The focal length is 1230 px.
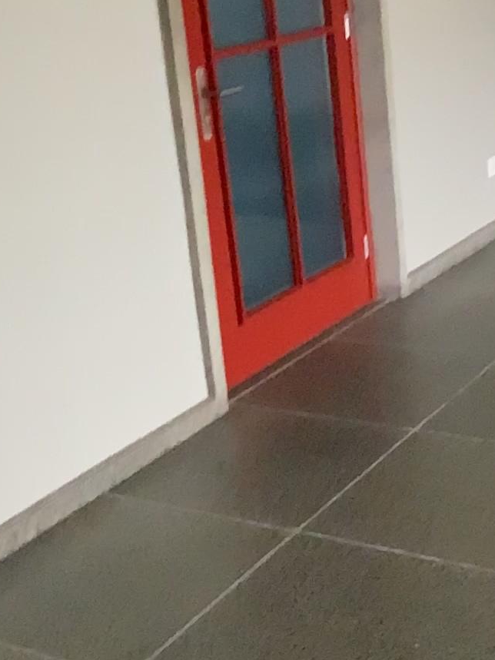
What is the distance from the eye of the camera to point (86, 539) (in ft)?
10.5

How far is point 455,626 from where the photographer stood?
2.62 m

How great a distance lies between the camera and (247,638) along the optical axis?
267 cm

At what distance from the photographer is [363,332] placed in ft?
14.8

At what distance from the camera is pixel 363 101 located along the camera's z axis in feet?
15.3

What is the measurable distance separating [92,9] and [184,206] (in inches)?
26.8

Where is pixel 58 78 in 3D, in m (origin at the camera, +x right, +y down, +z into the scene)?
(-0.50, -0.66, 3.25)

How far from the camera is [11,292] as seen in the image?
3179 mm

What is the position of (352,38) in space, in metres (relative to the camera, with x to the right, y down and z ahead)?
(0.40, -1.11, 4.61)

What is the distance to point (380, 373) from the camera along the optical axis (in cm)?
408

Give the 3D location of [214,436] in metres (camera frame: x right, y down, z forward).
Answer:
(-0.10, 0.32, 3.74)

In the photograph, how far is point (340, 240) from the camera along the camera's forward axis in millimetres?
4722

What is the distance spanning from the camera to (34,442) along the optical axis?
10.8 ft
